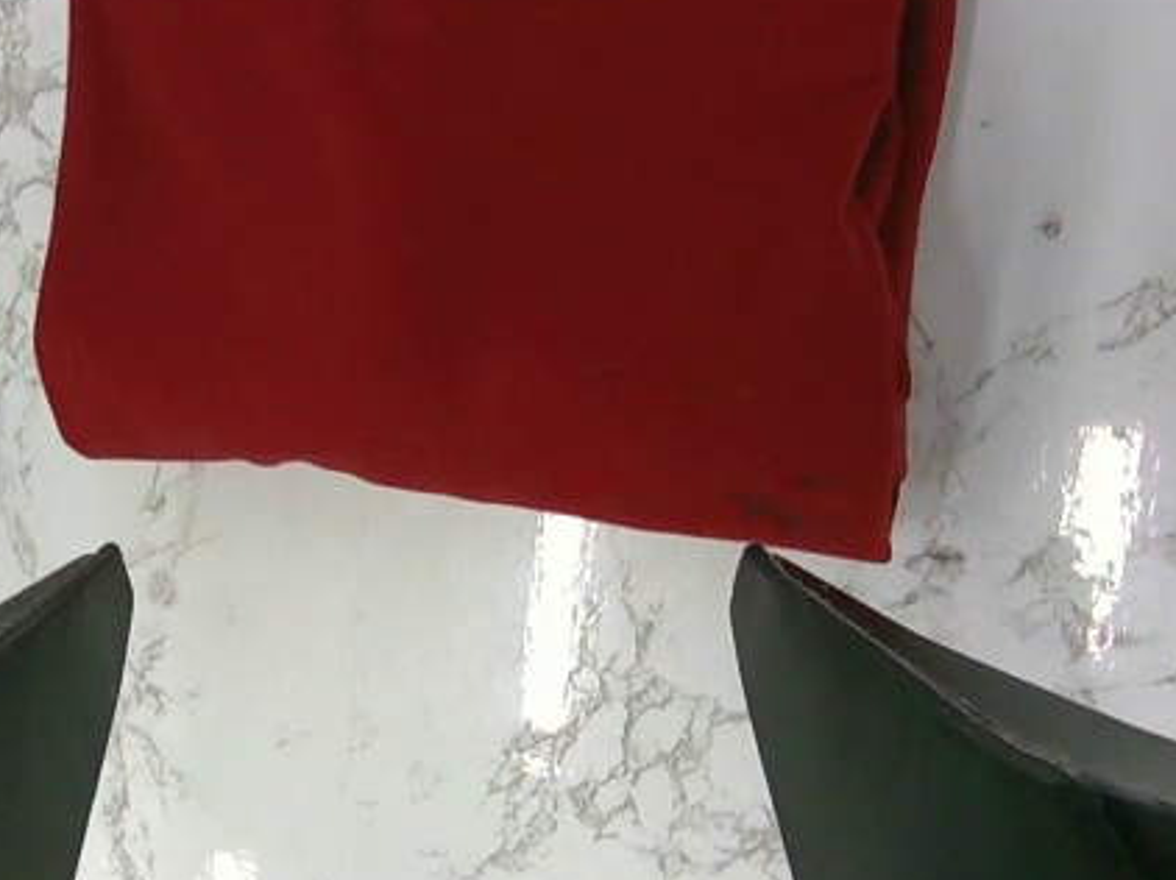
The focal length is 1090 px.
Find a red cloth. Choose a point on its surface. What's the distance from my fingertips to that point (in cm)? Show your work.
Where the fingertips would meet: pixel (426, 581), depth: about 14.9 cm
Red cloth: pixel (505, 84), depth: about 25.6 cm
Ahead = object depth - fingertip depth = 25.6 - 14.9 = 10.7 cm
Right of the fingertips: about 1.7 cm
Down from the fingertips: about -10.2 cm
Distance = sqrt(ahead^2 + right^2 + down^2) = sqrt(10.7^2 + 1.7^2 + (-10.2)^2) = 14.9 cm
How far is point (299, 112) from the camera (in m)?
0.276
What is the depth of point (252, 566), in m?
0.359
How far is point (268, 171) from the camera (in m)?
0.279
